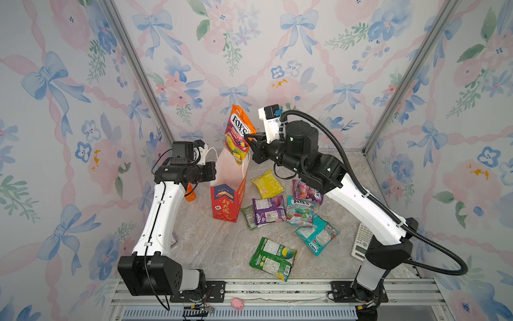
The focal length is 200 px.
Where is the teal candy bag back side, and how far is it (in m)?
(316, 238), 0.857 m
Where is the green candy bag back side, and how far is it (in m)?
(276, 260), 0.799 m
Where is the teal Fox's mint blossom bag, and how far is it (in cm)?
(299, 213), 92.5 cm
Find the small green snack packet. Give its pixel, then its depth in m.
(248, 211), 0.963 m
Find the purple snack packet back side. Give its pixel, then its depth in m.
(269, 210), 0.944 m
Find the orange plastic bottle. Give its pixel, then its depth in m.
(191, 197), 0.987 m
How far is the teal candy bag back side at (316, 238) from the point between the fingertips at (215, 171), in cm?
51.5
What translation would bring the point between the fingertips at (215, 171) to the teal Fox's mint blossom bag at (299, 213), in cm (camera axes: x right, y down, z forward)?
35.8, 19.6, 13.4
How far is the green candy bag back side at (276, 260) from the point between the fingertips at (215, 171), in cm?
43.1
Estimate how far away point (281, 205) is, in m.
0.972
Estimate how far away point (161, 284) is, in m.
0.408
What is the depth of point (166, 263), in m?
0.398
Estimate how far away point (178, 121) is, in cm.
110.5
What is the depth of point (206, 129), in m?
1.147
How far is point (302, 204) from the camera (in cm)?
96.8
